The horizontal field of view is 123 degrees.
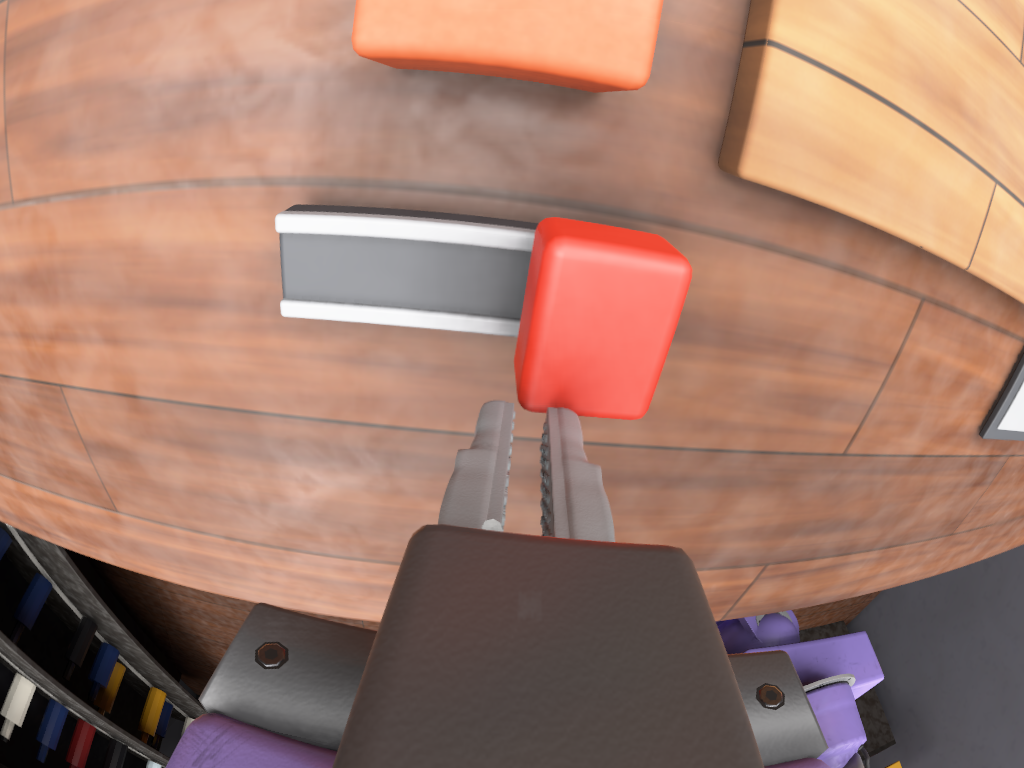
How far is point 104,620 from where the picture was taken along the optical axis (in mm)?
1264

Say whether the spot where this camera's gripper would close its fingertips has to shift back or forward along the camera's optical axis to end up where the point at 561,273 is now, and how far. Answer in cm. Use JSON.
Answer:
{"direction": "back", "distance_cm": 2.9}

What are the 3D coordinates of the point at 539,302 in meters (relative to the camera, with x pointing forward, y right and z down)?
(0.147, 0.009, -0.025)

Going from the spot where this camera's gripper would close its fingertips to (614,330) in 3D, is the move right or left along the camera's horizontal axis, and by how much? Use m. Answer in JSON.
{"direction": "right", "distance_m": 0.027}

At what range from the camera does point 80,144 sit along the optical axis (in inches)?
5.95

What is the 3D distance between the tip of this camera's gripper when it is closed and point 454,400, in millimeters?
88

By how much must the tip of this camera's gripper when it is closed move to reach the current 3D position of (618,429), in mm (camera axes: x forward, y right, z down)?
(97, 55, 11)

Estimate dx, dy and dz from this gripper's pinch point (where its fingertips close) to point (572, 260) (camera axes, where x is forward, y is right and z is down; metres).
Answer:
(-0.031, 0.012, -0.051)

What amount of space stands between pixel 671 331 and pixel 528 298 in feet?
0.163

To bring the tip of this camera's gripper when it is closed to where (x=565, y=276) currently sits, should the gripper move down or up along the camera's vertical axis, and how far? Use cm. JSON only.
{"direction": "up", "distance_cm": 4.7}

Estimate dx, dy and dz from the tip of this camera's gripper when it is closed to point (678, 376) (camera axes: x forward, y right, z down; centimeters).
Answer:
(7.9, 8.4, -1.9)

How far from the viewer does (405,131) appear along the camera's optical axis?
174 mm

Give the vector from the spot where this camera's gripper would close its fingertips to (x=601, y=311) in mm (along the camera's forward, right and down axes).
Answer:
(-21, 22, -37)

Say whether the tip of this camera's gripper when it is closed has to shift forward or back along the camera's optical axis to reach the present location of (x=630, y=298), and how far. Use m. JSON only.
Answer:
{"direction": "back", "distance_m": 0.024}

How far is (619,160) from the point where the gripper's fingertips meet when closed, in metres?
0.118

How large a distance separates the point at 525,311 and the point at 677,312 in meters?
0.053

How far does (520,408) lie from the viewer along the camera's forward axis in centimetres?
25.3

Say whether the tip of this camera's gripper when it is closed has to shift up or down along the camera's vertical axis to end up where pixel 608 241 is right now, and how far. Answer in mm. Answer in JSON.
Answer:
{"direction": "up", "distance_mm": 58}

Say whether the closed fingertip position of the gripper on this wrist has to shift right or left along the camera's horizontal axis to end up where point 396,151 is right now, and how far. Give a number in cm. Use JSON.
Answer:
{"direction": "left", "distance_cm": 5.4}

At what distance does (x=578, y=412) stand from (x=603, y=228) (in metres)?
0.065
